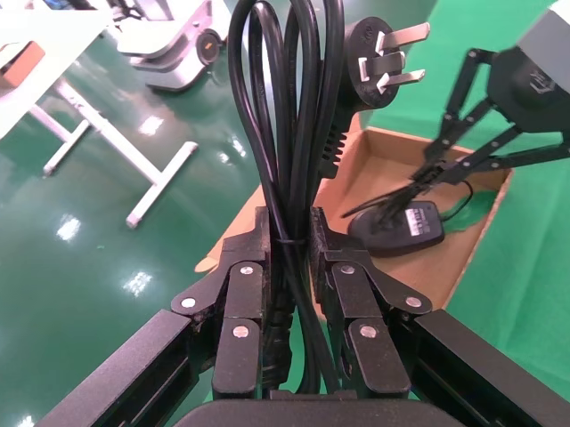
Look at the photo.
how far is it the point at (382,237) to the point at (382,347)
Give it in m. 0.370 metres.
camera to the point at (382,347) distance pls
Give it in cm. 9.1 centimetres.
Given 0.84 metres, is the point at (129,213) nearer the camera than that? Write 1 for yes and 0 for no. 0
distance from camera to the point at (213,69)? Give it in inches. 83.0 inches.
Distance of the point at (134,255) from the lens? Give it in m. 1.632 metres.
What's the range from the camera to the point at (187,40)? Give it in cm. 198.6 centimetres.
